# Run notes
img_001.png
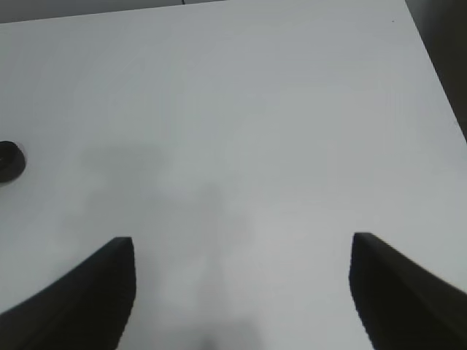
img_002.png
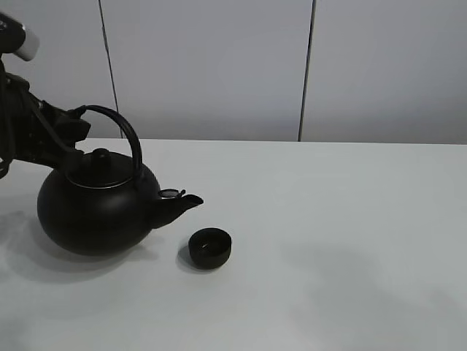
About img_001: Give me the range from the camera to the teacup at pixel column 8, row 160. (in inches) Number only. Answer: 16.9
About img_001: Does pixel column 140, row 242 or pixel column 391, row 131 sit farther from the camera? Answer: pixel column 391, row 131
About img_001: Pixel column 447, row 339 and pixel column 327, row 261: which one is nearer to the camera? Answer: pixel column 447, row 339
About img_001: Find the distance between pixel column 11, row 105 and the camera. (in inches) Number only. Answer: 19.8
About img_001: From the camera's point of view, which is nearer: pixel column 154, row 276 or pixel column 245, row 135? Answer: pixel column 154, row 276
